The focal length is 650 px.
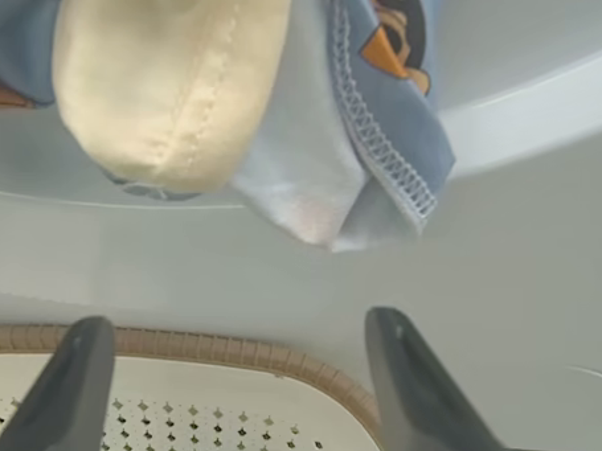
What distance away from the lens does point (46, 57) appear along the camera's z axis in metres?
0.14

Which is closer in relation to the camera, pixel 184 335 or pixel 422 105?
pixel 422 105

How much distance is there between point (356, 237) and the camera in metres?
0.17

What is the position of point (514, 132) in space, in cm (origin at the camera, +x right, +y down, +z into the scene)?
(6.2, -2.7, 19.9)

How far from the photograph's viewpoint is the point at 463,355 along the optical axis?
30.0 centimetres

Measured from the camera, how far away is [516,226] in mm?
227

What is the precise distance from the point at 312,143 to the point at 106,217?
9.6 centimetres

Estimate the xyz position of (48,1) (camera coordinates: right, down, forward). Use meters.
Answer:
(-0.054, -0.048, 0.137)

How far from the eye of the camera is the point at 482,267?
9.64 inches

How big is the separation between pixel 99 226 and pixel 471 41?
5.23 inches

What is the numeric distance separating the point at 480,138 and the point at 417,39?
6.3 centimetres

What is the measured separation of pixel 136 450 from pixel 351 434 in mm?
127

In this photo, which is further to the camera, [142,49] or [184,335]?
[184,335]

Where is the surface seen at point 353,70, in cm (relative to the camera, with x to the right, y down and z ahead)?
(1.1, -3.3, 14.2)

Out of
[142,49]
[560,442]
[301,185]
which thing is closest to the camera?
[142,49]

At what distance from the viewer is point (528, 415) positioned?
35.1cm

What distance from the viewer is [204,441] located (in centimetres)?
32.8

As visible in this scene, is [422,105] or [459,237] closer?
[422,105]

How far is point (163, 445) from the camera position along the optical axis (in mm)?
334

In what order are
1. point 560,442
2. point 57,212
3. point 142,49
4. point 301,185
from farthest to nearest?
point 560,442 > point 57,212 > point 301,185 > point 142,49

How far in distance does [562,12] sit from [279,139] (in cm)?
8.7

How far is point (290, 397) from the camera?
0.947ft

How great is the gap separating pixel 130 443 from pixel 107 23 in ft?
0.87
